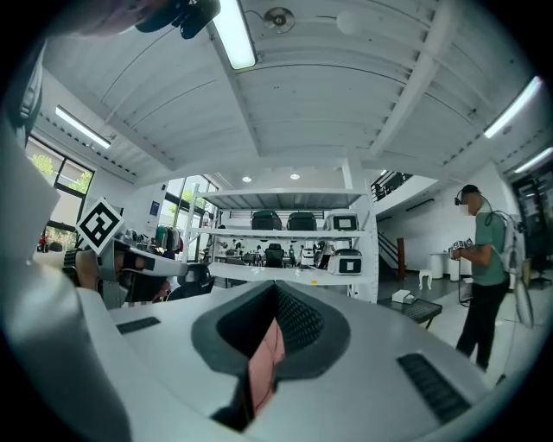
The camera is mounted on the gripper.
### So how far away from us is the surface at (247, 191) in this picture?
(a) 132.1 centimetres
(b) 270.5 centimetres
a

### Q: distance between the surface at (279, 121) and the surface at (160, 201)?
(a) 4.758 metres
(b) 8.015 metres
a

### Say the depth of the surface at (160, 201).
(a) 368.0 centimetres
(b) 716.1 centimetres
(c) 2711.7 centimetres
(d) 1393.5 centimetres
a

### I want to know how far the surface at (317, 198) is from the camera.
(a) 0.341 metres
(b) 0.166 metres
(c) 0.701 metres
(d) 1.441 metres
d

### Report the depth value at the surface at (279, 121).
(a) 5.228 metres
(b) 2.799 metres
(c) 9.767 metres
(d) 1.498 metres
d

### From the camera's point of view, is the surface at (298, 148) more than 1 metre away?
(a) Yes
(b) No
a

